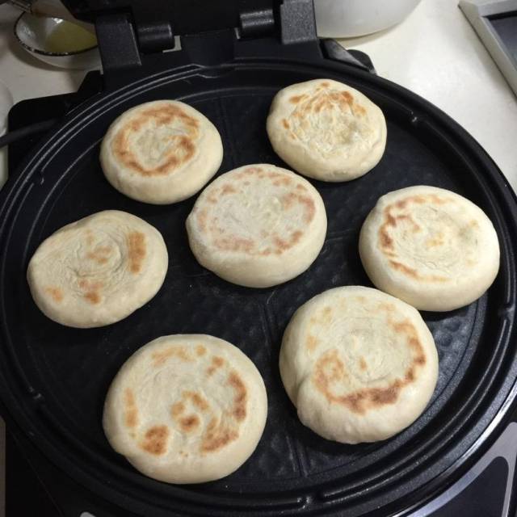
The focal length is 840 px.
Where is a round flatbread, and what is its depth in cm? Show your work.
Location: (187, 409)
Edge pixels: (102, 423), (266, 396)
Size in the image = √((266 − 102)² + (423 − 396)²) = 166 px
Actual size ≈ 10.3 cm
Distance from the camera = focal length × actual size / size in the image = 840 × 10.3 / 166 = 52.1 cm
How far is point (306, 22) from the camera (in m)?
0.63
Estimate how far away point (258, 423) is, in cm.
51.6
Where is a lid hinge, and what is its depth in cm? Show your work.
Location: (117, 42)
Edge pixels: (109, 14), (124, 68)
Size in the image = √((124 − 109)² + (68 − 14)²) = 56 px
Actual size ≈ 4.1 cm
Distance from the camera = focal length × actual size / size in the image = 840 × 4.1 / 56 = 61.5 cm
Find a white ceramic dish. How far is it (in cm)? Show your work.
Location: (38, 40)
Edge pixels: (14, 23), (98, 68)
Size in the image = √((98 − 14)² + (68 − 23)²) = 95 px
Actual size ≈ 8.2 cm
Distance from the camera = focal length × actual size / size in the image = 840 × 8.2 / 95 = 72.5 cm
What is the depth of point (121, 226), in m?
0.57
